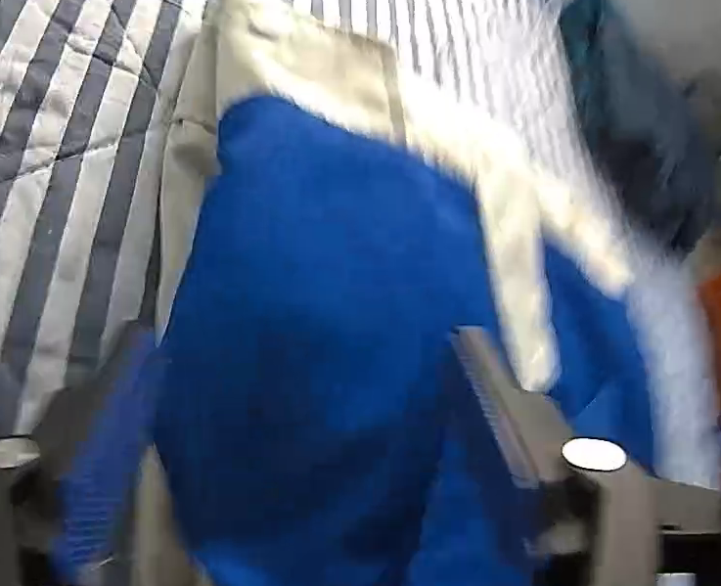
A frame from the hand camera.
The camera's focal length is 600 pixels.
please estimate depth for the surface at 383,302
Close to 22.0 cm.
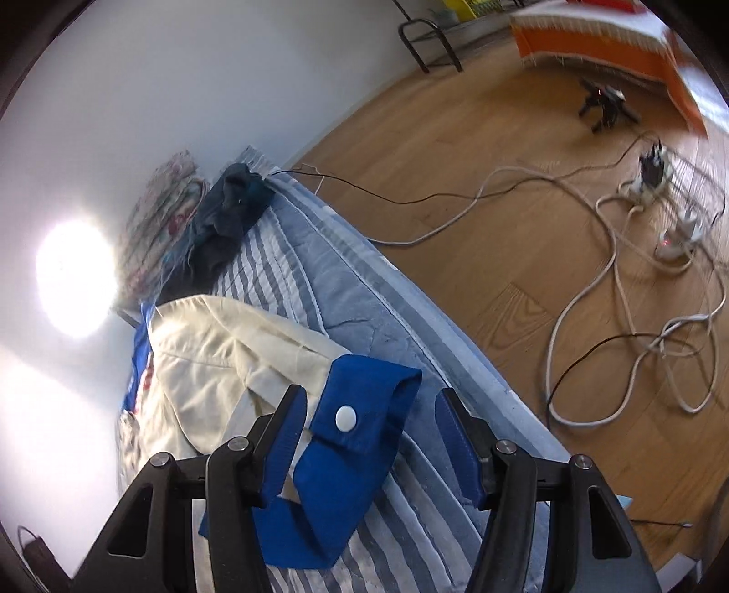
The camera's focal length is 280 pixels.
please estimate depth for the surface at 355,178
Close to 106.3 cm.
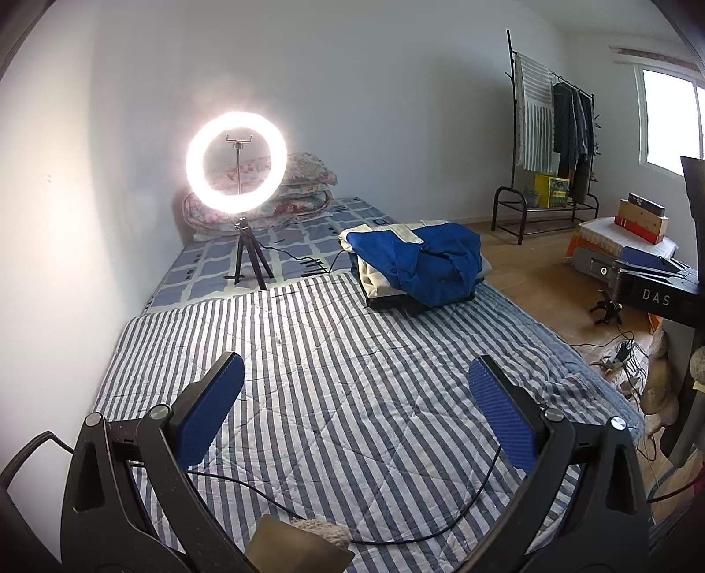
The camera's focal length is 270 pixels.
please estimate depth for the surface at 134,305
Close to 66.4 cm.
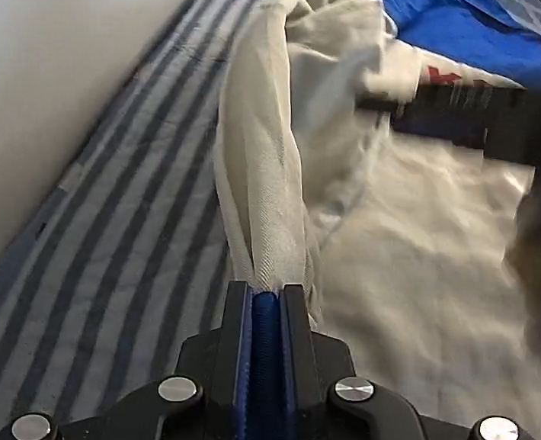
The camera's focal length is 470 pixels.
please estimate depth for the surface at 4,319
Close to 26.4 cm.
